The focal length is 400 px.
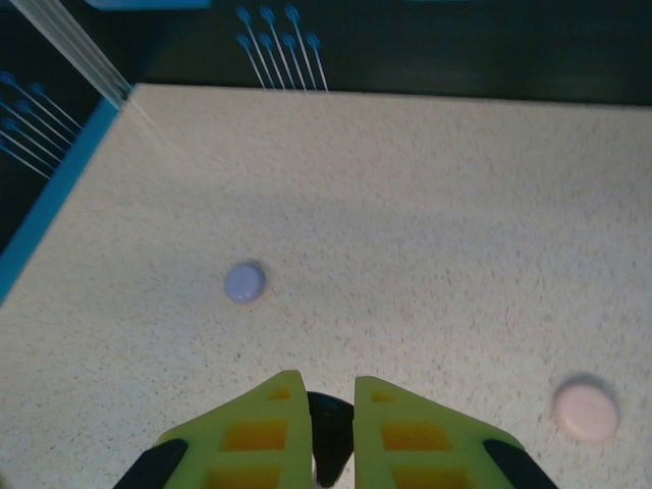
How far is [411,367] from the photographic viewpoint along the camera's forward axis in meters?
0.412

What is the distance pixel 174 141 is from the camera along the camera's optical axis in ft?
2.110

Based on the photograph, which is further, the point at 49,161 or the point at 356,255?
the point at 49,161

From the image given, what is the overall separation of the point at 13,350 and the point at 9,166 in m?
0.294

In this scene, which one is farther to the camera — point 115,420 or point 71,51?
point 71,51

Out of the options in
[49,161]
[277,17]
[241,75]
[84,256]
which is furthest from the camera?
[49,161]

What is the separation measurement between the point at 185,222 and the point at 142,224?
0.073 metres

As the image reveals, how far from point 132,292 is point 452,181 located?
0.442 meters

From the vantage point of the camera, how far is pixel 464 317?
42.1cm

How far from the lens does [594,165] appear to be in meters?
0.459

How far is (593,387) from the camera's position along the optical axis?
1.151ft

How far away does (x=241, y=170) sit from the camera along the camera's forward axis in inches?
22.92

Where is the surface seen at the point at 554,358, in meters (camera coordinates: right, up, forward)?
(0.221, -0.106, 0.384)

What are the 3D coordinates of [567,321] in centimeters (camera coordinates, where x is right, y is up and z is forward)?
(24.0, -7.3, 39.5)

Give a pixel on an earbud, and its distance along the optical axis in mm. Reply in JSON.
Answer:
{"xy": [328, 448], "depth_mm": 91}

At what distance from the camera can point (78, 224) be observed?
61.3cm

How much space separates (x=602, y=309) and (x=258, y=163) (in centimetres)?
45.8

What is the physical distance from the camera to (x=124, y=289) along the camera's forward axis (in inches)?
21.21
